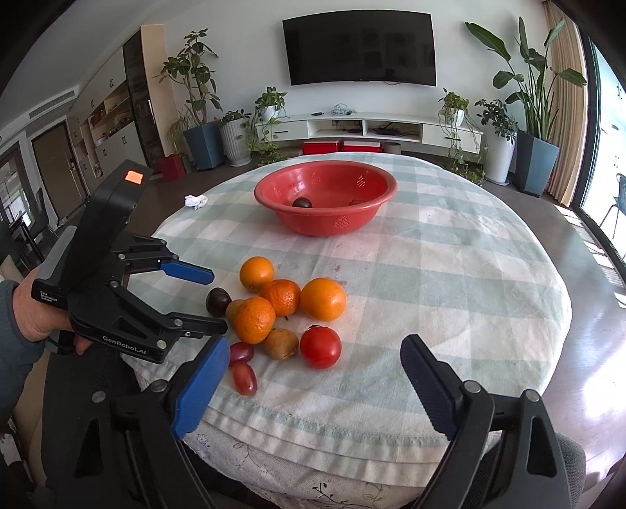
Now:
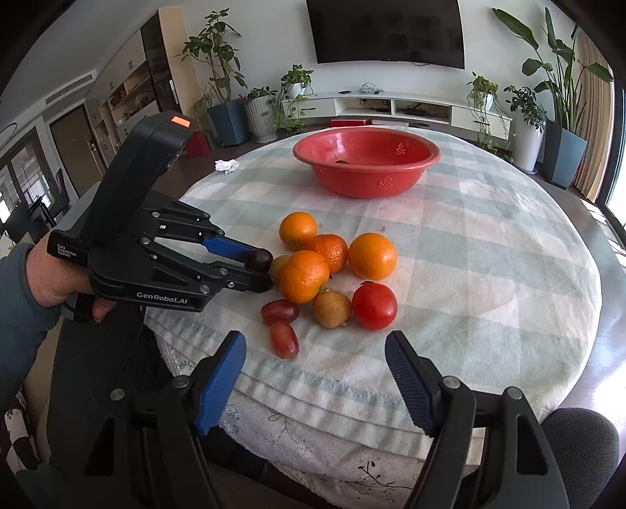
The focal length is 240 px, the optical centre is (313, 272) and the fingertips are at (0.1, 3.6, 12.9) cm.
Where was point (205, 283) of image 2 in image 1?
[162, 336]
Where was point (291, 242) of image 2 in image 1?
[250, 285]
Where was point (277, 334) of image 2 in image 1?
[238, 373]
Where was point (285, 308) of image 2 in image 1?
[241, 350]
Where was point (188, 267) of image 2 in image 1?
[149, 316]
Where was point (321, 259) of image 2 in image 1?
[271, 307]
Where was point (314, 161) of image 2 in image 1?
[273, 205]
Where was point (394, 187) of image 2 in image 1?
[349, 225]
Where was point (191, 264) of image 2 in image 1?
[151, 313]
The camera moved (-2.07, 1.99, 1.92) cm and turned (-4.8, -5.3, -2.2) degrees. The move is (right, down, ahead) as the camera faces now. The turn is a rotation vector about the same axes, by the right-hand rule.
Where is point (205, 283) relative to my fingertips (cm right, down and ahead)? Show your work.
Match in image 1: (162, 336)
Lens distortion: too large to triangulate
Depth ≈ 14.6 cm
Right of the camera ≈ -7.0 cm
Down from the camera ≈ 0.7 cm
Offset = (right, down, depth) - fingertips = (-7.0, 0.7, 14.6) - (0.1, 3.6, 12.9) = (-7.1, -2.9, 1.7) cm
If I closed now, would that point be between the fingertips? no
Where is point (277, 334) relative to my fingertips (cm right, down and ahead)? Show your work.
Match in image 1: (238, 373)
Lens distortion: too large to triangulate
Depth ≈ 15.6 cm
Right of the camera ≈ -2.4 cm
Down from the camera ≈ 4.2 cm
Offset = (right, down, depth) - fingertips = (-2.4, 4.2, 15.6) - (0.1, 3.6, 12.9) = (-2.5, 0.6, 2.7) cm
If I closed now, would that point be between the fingertips? no
